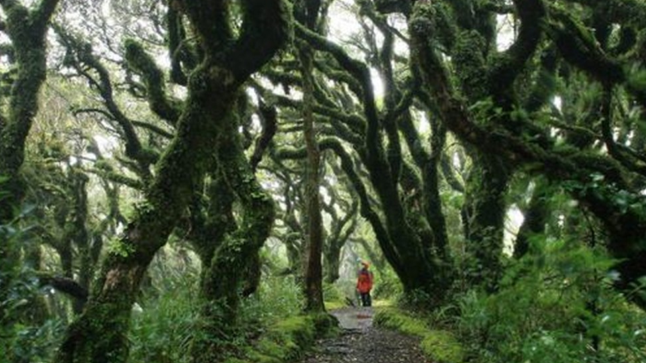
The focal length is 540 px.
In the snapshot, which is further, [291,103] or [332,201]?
[332,201]

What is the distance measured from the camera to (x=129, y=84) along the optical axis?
13575 mm

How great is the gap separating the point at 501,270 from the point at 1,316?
5.42 meters

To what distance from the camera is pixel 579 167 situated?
4.21 m

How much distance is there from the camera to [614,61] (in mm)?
5052

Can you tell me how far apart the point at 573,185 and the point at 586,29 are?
8.42ft

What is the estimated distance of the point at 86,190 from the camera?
59.3 feet

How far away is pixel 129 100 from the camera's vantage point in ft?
58.1

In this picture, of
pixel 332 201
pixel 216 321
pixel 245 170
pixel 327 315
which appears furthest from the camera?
pixel 332 201

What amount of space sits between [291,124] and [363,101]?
4.94m

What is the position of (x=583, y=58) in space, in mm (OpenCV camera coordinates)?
(2522, -1181, 5253)

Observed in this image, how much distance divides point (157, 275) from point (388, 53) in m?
16.1

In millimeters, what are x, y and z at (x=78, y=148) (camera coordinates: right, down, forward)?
(-7589, -1000, 17083)

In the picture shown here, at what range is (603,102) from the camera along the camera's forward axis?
15.7ft

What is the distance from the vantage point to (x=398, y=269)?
39.8 feet

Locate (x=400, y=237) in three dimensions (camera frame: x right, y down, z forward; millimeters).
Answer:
(1659, 1215, 11538)

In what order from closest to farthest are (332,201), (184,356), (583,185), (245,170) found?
(583,185) < (184,356) < (245,170) < (332,201)

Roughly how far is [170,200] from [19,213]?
1.91m

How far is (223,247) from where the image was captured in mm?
7586

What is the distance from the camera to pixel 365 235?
94.1 ft

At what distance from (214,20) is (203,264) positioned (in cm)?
463

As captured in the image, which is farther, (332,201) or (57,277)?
(332,201)
